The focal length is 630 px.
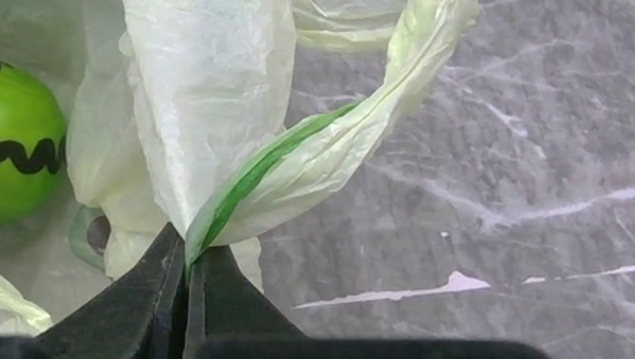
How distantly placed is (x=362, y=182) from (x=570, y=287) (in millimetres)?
120

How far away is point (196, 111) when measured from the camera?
129 mm

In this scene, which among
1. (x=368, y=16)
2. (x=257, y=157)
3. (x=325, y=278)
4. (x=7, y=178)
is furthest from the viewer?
(x=325, y=278)

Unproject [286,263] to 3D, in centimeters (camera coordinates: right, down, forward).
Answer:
(-1.7, 4.4, 33.4)

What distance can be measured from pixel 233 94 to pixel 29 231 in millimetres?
236

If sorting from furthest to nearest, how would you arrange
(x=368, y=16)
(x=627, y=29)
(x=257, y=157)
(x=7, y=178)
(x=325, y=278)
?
(x=627, y=29)
(x=325, y=278)
(x=7, y=178)
(x=368, y=16)
(x=257, y=157)

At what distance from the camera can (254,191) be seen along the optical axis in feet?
0.398

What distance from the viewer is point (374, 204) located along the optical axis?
0.347 meters

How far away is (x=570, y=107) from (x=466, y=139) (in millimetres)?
61

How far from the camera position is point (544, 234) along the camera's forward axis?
355mm

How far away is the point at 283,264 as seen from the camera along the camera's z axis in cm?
33.4

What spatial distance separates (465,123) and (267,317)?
290mm

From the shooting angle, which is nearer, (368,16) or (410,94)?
(410,94)

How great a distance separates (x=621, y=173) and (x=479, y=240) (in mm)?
87

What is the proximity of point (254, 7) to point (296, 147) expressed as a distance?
1.47 inches

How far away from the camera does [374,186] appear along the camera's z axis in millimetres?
348

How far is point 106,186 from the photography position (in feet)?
0.813

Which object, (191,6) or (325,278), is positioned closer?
(191,6)

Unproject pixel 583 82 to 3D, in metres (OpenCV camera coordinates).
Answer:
(0.146, -0.054, 0.374)

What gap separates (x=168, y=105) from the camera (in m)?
0.128

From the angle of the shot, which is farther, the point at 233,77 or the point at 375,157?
the point at 375,157

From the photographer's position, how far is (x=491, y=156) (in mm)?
359

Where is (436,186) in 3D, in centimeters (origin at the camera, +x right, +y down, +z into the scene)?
(6.2, 0.4, 35.2)
